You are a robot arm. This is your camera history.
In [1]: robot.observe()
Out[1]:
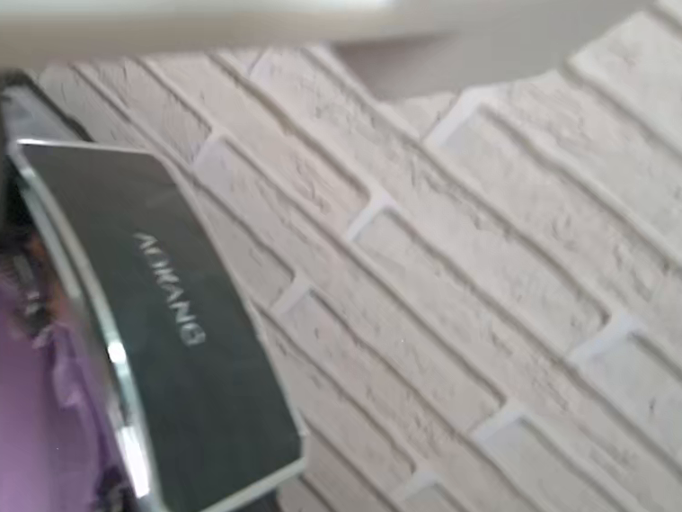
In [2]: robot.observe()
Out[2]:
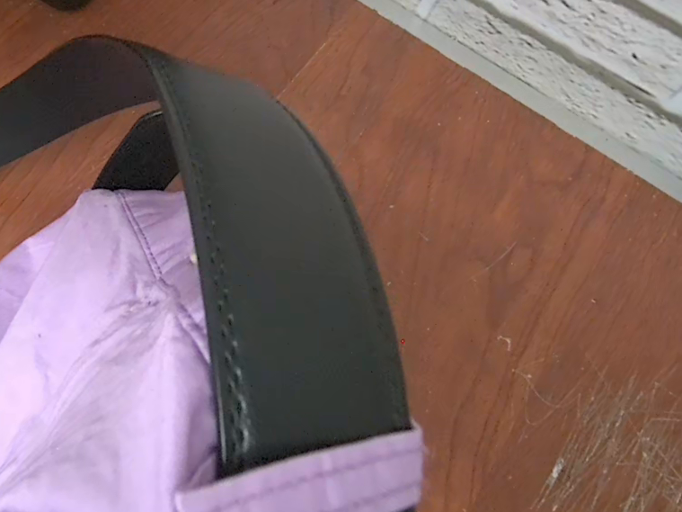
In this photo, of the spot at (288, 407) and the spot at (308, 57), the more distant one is the spot at (308, 57).
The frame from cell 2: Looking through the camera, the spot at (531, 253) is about 42.3 centimetres away.
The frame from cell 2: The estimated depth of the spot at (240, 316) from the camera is 10.1 centimetres.
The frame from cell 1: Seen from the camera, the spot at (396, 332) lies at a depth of 50.1 centimetres.
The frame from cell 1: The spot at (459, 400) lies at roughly 50.7 centimetres from the camera.
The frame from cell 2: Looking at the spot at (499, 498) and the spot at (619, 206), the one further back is the spot at (619, 206).
